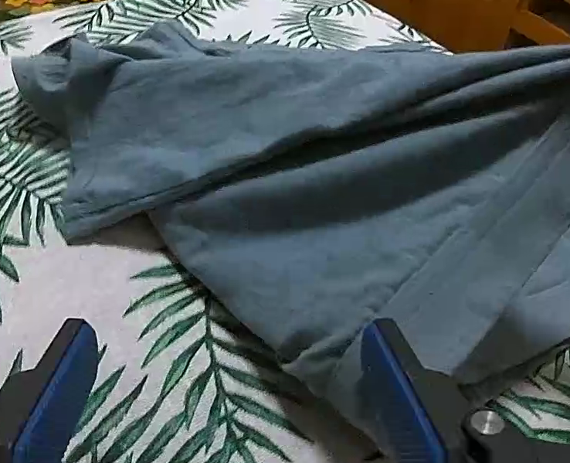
Which one is farther, camera-wise: the spot at (274, 310) or the spot at (83, 1)? Reply in plain English. The spot at (83, 1), by depth.
Which one is farther, camera-wise: the spot at (378, 244) or the spot at (62, 31)? Reply in plain English. The spot at (62, 31), by depth.
What's the camera depth reading for the spot at (58, 296)? Answer in cm. Reply in plain English. Around 17.0 cm.
depth from camera for the spot at (404, 256)
Answer in cm. Reply in plain English. Around 15.9 cm.
Calculate the distance from the spot at (221, 221) to the spot at (58, 296). Answer in cm. Reply in plain English. 7.1 cm
What is the true 3D distance from the spot at (274, 310) to the spot at (404, 256)? Answer in cm. Reply in plain English. Around 4.7 cm.
I'd like the distance from the camera to the spot at (221, 221). Answer in cm. Reply in plain English. 18.2 cm from the camera.
